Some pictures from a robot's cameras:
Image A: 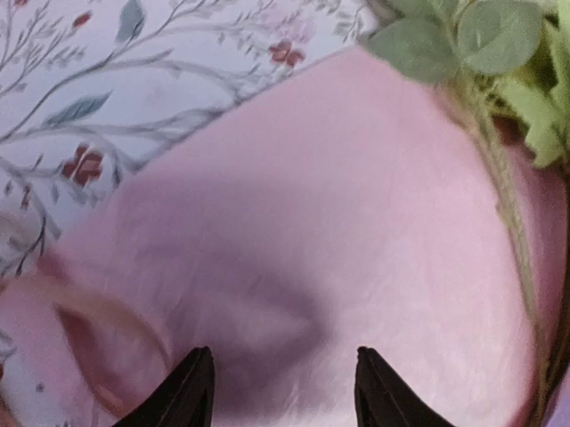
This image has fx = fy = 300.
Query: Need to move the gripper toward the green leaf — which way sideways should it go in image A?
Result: Right
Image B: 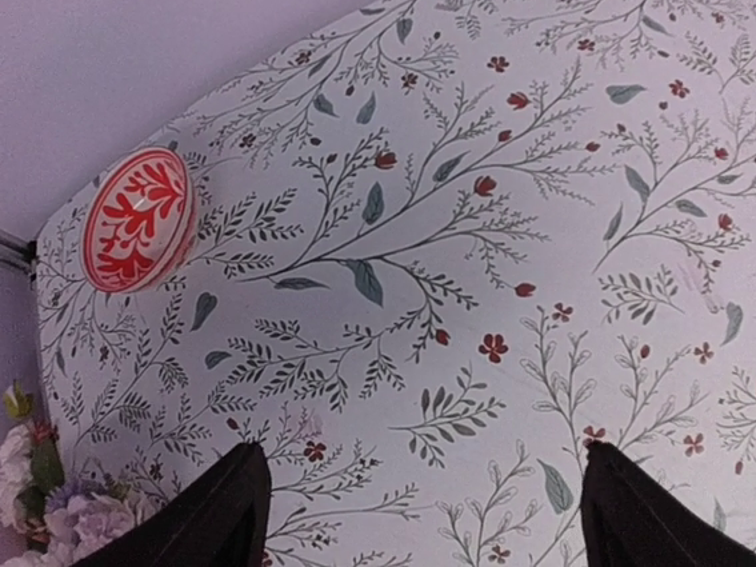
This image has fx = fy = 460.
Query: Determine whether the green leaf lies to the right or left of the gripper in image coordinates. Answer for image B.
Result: Right
